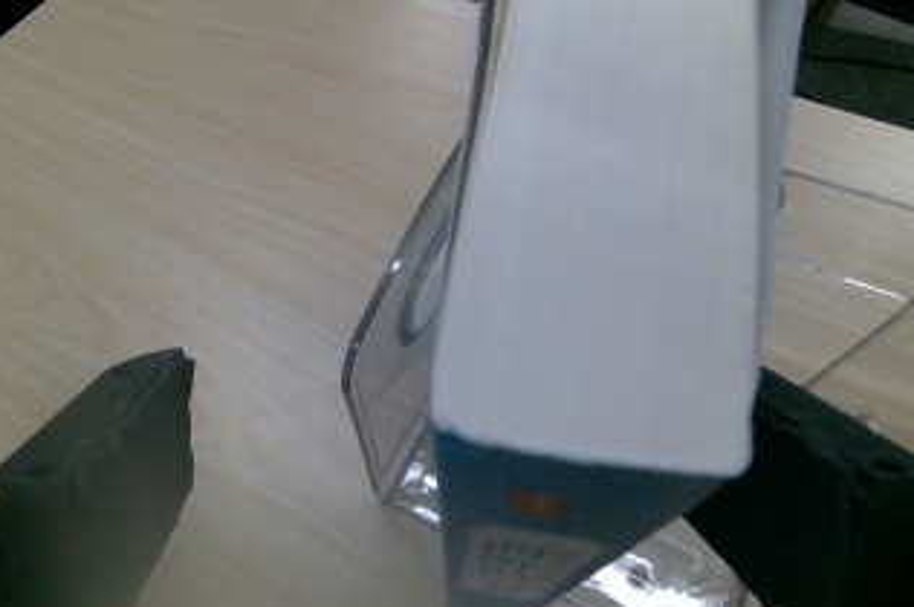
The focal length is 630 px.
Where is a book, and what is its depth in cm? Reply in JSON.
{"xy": [594, 385], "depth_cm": 5.7}
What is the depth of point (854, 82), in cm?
128.9
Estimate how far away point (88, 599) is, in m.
0.067
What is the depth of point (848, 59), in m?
1.320
